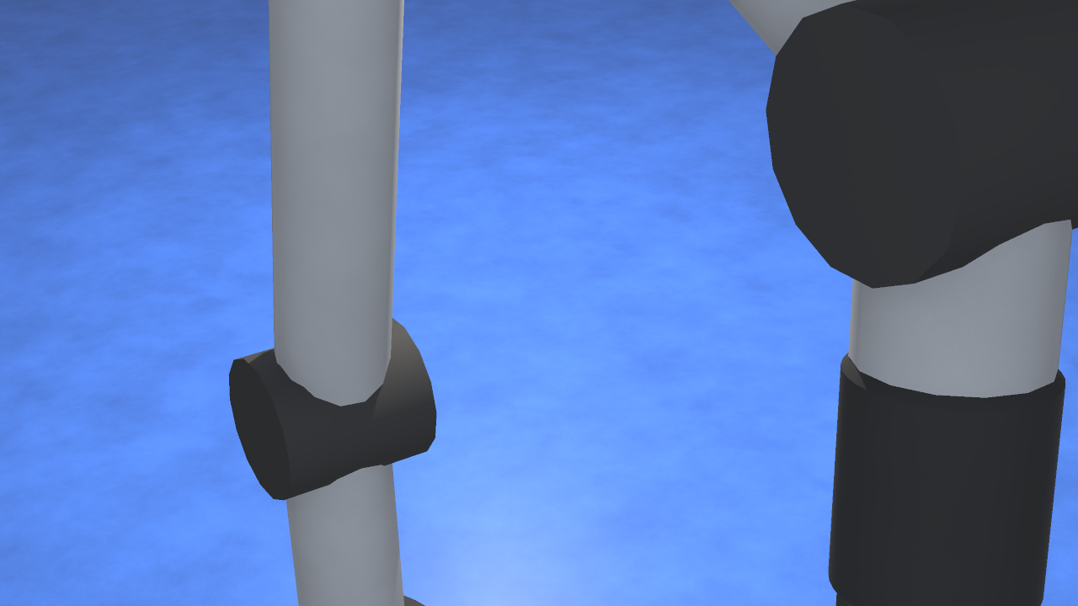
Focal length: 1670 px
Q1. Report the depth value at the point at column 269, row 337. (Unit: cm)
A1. about 131.9 cm

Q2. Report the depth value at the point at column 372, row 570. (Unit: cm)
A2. about 87.1 cm

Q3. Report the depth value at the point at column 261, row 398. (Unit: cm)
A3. about 81.8 cm

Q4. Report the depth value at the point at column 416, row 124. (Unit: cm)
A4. about 173.9 cm

